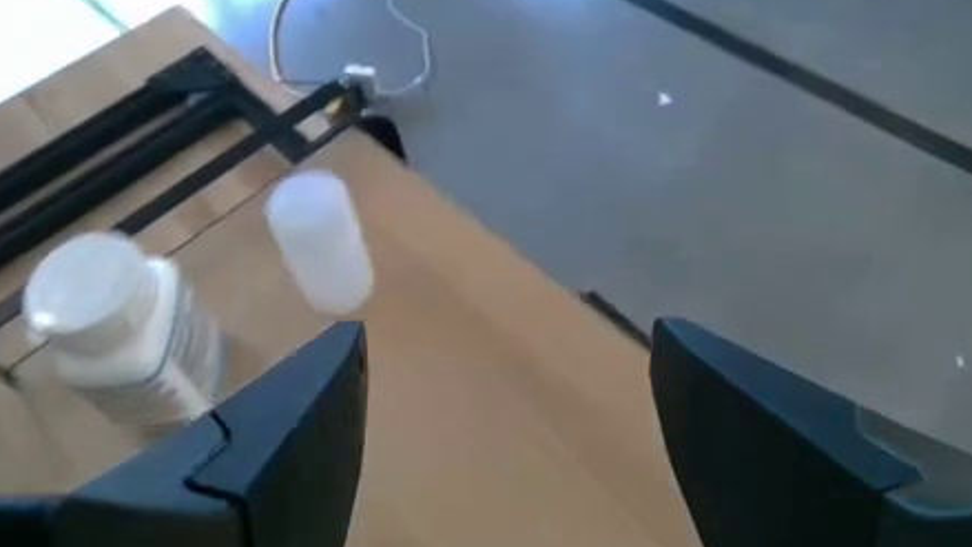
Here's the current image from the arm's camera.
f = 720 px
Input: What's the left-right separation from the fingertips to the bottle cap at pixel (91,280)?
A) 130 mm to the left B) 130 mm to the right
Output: A)
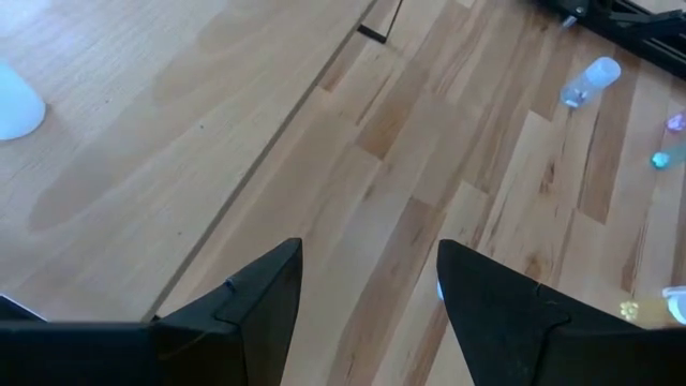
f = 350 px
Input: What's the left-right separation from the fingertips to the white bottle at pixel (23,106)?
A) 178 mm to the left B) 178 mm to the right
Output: A)
